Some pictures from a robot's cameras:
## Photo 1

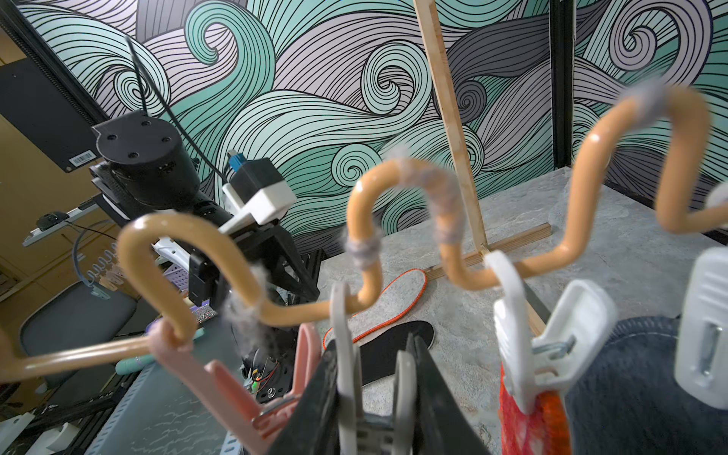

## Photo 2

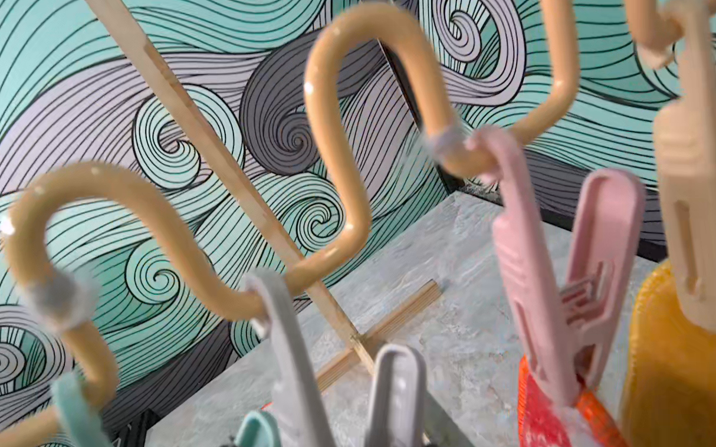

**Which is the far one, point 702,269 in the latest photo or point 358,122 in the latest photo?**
point 358,122 in the latest photo

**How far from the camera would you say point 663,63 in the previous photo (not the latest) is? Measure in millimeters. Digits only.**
415

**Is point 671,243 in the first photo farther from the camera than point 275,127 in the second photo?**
no

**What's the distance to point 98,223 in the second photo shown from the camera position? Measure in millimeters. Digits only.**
624

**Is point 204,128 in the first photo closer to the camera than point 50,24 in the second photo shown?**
no

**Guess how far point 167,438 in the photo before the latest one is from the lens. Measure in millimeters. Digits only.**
509

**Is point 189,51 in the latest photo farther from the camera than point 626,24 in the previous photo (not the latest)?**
yes

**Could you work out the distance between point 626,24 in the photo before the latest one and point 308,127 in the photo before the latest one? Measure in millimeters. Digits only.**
643

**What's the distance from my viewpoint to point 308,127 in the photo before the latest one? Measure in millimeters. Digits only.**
645

